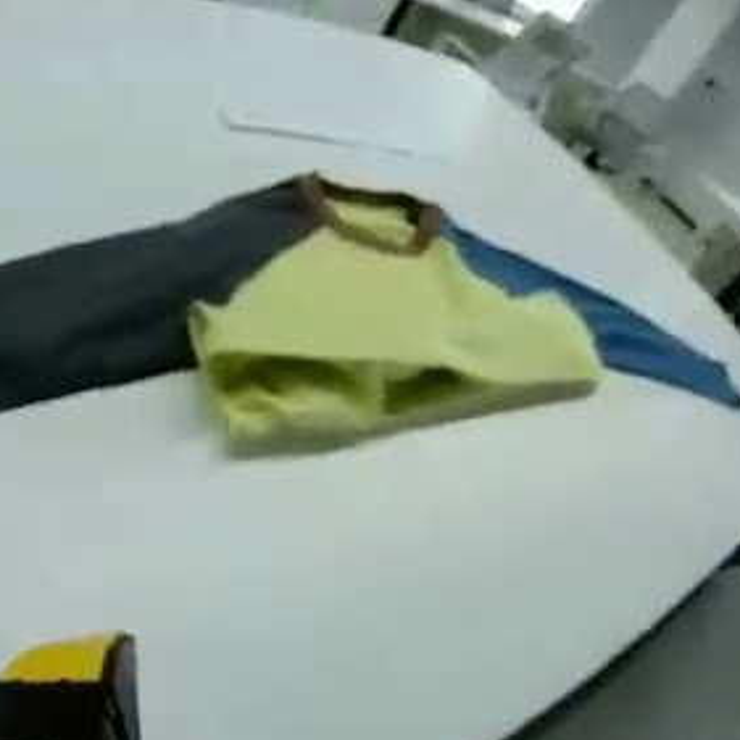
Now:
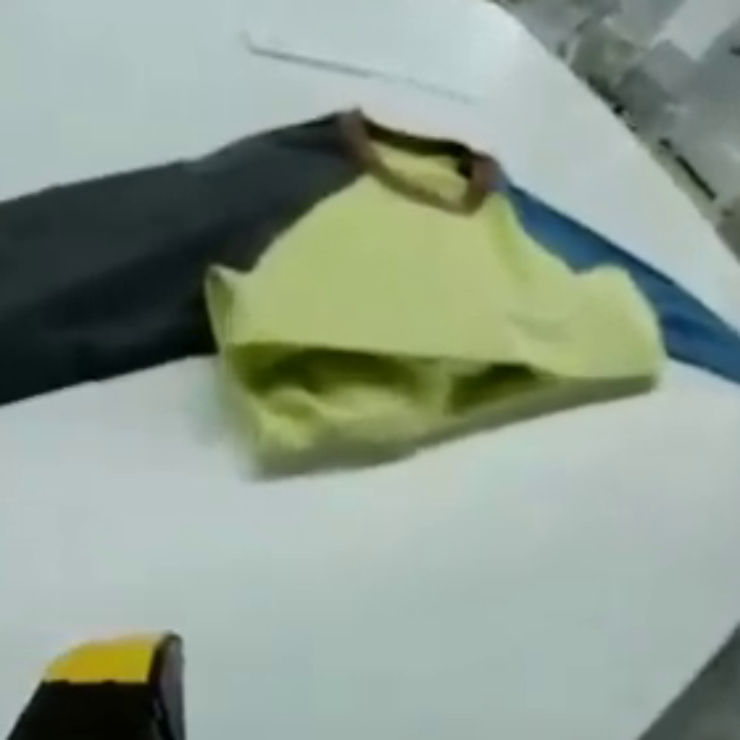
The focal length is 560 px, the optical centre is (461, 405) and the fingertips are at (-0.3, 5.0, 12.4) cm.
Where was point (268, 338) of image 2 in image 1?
[233, 348]
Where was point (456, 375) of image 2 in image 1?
[390, 379]
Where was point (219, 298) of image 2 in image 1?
[199, 325]
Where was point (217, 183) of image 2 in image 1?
[197, 240]
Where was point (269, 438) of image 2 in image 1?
[236, 428]
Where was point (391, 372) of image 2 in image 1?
[333, 376]
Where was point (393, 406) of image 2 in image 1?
[334, 403]
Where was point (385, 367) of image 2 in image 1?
[330, 373]
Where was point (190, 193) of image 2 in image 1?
[176, 248]
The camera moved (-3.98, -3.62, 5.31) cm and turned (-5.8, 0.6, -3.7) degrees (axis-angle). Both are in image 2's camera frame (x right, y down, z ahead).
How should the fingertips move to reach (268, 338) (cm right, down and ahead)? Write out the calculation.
In image 1: (233, 348)
Lens distortion: noticeable, but triangulation still works here
Corrected for the turn = (233, 348) rotated by (5.8, -0.6, 3.7) degrees = (228, 274)
Parallax in y = 274 - 338 = -64 px
Pixels from centre = 274 - 405 = -131 px
Depth = (focal length * move down - pixels from centre * move ahead) / parallax = (560 * (-3.62) - (-131) * 5.31) / (-64) = (-2027.2 - (-695.61)) / (-64) = -1331.59 / (-64) = 20.8 cm
Right of the camera: about -7.6 cm
Down from the camera: about -2.6 cm
From the fingertips = (right, down, depth) - fingertips = (-7.6, -2.6, 20.8) - (-0.3, 5.0, 12.4) = (-7.3, -7.6, 8.4) cm
Is that point where the fingertips would close? no
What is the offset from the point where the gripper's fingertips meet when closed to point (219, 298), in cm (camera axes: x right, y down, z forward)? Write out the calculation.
In image 1: (199, 325)
Lens distortion: noticeable, but triangulation still works here
Corrected for the turn = (199, 325) rotated by (5.8, -0.6, 3.7) degrees = (194, 248)
Parallax in y = 248 - 298 = -50 px
Pixels from centre = 248 - 405 = -157 px
Depth = (focal length * move down - pixels from centre * move ahead) / parallax = (560 * (-3.62) - (-157) * 5.31) / (-50) = (-2027.2 - (-833.67)) / (-50) = -1193.53 / (-50) = 23.9 cm
Right of the camera: about -11.3 cm
Down from the camera: about -5.0 cm
From the fingertips = (right, down, depth) - fingertips = (-11.3, -5.0, 23.9) - (-0.3, 5.0, 12.4) = (-11.0, -10.0, 11.5) cm
Is that point where the fingertips would close? no
